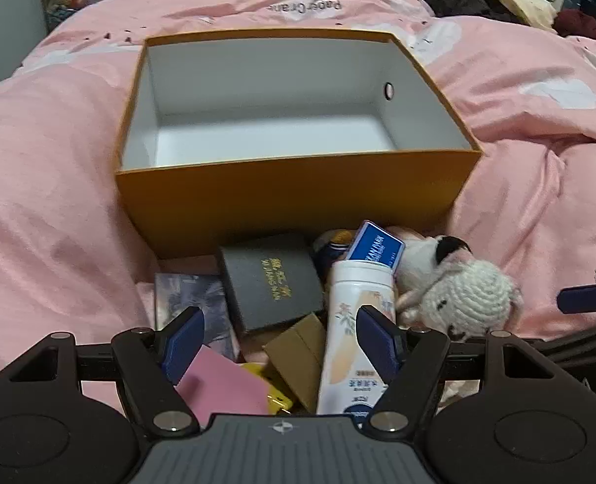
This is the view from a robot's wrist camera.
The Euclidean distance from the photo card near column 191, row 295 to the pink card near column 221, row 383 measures 0.084 meters.
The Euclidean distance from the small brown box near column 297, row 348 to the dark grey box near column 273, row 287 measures 0.058 meters.
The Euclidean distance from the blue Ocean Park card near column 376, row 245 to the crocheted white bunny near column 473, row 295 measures 0.100 meters.
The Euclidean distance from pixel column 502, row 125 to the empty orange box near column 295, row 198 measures 0.251 meters.
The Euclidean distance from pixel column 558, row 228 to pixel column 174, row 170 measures 0.327 meters.
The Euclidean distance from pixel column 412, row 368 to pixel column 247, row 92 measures 0.419 meters.
